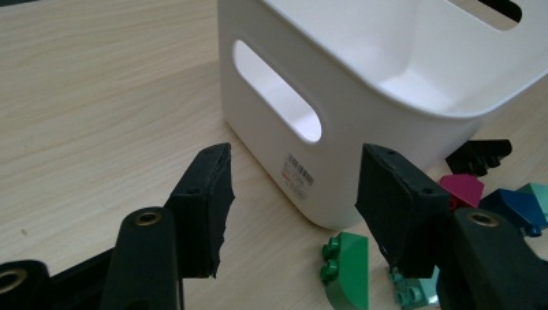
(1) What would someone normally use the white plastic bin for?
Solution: Storing or carrying things
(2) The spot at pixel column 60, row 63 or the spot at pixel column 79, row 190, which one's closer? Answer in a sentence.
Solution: In this photo, of the spot at pixel column 79, row 190 and the spot at pixel column 60, row 63, the one closer to the camera is the spot at pixel column 79, row 190.
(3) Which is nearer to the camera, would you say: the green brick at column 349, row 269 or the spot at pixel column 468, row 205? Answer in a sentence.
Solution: Weighing the green brick at column 349, row 269 against the spot at pixel column 468, row 205 for camera distance, the nearer is the green brick at column 349, row 269.
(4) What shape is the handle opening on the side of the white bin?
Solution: It is a long slot with rounded ends.
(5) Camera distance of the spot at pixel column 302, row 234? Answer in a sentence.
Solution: In camera coordinates, the spot at pixel column 302, row 234 has a depth of 9.2 inches.
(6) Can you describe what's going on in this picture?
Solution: A white plastic bin with handle openings sits on a light wood-grain surface, with several colorful toy blocks lying beside it. Two black gripper fingers reach in from the lower edge of the view.
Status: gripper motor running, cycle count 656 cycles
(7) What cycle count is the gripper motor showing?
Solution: 656 cycles
